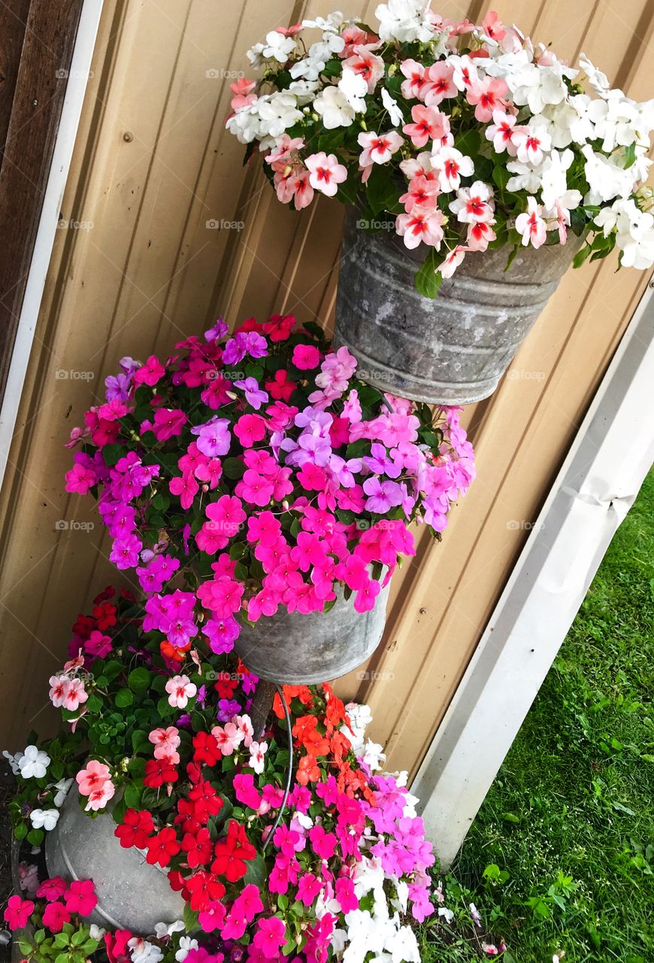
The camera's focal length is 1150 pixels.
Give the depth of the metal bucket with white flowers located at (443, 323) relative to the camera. Roughly 1.36 meters.
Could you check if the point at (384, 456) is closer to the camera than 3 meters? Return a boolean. True
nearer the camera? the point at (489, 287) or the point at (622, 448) The point at (489, 287).
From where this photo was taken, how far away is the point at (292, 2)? Roughly 1.62 meters.
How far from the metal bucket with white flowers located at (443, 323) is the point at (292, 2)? Roughly 0.58 meters.
